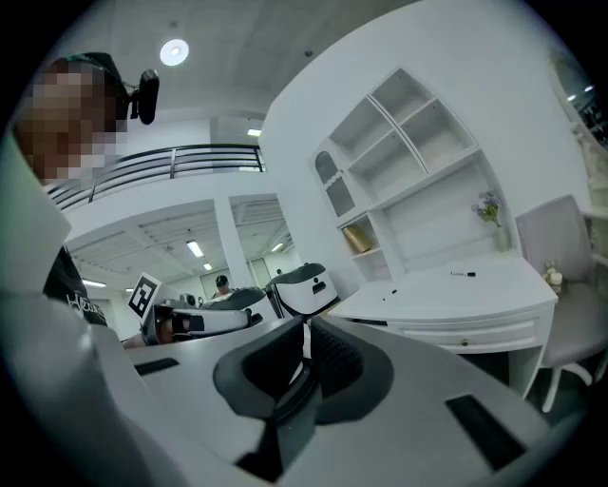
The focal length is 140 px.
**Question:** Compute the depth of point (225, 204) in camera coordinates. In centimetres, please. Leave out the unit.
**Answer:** 183.9

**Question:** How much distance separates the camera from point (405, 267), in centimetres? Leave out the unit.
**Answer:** 93.3

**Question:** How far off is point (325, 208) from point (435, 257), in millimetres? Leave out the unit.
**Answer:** 1114

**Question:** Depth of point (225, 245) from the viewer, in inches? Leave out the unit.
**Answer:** 66.6

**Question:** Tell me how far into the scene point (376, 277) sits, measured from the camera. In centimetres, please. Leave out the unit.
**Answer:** 113.7

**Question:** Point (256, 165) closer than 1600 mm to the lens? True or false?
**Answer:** false

